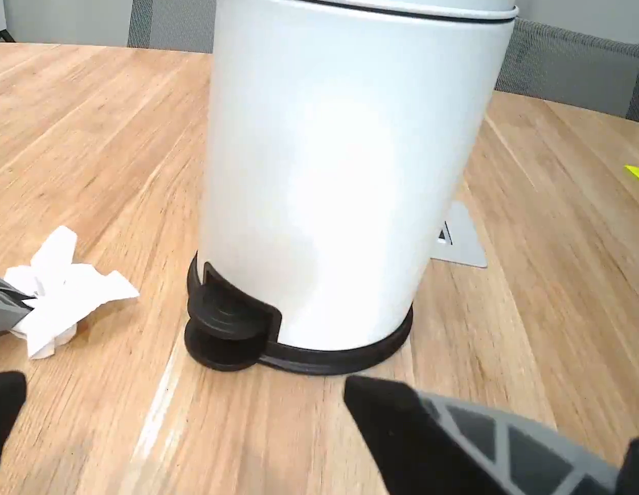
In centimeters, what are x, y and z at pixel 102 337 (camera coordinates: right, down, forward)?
(-15.1, 6.5, 33.2)

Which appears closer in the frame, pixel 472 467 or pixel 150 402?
pixel 472 467

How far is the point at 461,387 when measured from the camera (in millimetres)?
372

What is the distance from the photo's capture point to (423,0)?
21.6cm

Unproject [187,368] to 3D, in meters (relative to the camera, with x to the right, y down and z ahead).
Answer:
(-0.086, 0.083, 0.329)

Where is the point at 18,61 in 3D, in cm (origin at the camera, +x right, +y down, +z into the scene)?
(-53.7, -35.2, 79.9)

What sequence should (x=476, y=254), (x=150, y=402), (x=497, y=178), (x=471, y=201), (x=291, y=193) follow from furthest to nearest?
(x=497, y=178)
(x=471, y=201)
(x=476, y=254)
(x=150, y=402)
(x=291, y=193)

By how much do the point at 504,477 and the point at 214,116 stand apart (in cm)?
26.5

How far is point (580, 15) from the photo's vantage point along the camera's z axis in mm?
2467

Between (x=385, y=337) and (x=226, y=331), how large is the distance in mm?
118

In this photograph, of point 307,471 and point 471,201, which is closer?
point 307,471

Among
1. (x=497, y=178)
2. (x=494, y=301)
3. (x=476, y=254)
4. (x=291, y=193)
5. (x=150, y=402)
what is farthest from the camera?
(x=497, y=178)

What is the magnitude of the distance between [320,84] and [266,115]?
0.034 metres

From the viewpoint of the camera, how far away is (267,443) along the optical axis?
29.8cm

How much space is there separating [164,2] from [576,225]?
0.888m

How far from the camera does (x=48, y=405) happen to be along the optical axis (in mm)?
277

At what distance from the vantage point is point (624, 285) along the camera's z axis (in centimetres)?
52.8

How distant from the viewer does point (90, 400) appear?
289 millimetres

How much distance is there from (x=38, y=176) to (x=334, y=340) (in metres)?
0.374

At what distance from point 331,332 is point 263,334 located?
0.044 meters

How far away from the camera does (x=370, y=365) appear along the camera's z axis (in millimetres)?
363

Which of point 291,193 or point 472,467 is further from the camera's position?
point 291,193

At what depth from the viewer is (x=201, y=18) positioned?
1.018 meters
